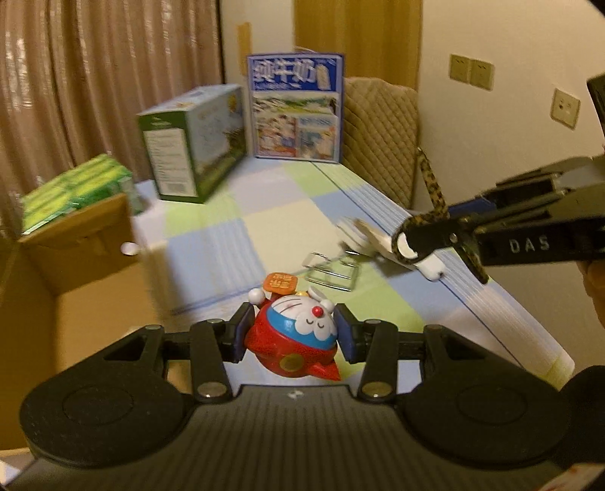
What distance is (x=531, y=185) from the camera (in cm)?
13.8

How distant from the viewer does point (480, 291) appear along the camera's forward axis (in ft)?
1.188

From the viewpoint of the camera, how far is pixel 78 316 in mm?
330

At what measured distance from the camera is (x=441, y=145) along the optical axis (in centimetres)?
88.7

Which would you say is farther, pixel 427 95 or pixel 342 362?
pixel 427 95

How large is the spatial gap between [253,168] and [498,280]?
0.894 metres

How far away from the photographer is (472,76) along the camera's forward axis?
65.8cm

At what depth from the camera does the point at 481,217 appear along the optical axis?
13.0 centimetres

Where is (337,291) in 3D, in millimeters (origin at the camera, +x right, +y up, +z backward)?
(58, -73, -384)

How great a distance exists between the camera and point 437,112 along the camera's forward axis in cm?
84.2

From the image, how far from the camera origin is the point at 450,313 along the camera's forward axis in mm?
339

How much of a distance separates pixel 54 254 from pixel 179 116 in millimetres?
324

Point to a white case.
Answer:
[382,242]

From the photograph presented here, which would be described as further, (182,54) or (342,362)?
(182,54)

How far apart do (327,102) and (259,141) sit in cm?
20.5

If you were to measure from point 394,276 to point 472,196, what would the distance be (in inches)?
26.32

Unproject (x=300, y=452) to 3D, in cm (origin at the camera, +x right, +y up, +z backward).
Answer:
(0.1, -3.9, -4.1)

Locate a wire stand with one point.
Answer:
(332, 270)

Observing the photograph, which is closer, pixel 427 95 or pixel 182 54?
pixel 427 95
